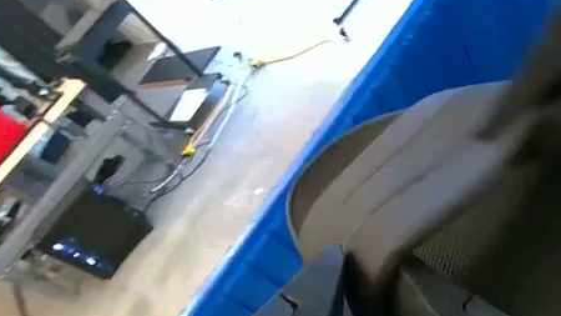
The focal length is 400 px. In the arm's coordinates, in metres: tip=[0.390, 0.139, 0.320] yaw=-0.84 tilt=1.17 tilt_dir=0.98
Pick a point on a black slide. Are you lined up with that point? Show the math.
Black slide: at (354, 246)
Going straight down, the gripper lands at: (363, 264)
Offset right in the image ≈ 0.001 m
Offset up in the image ≈ 0.002 m
Image right, in the arm's axes = (cos(yaw), sin(yaw)) = (cos(-0.84), sin(-0.84)) = (0.667, -0.745)
Image up, in the arm's axes = (-sin(yaw), cos(yaw)) = (0.745, 0.667)
Move = offset right · image right + offset up · image up = 0.001 · (0.667, -0.745) + 0.002 · (0.745, 0.667) = (0.002, 0.001) m
New position = tip + move = (0.390, 0.139) + (0.002, 0.001) = (0.392, 0.140) m
Distance to move = √(0.002² + 0.001²) = 0.002 m
Lined up (within 0.02 m)? 0.002 < 0.02, so yes
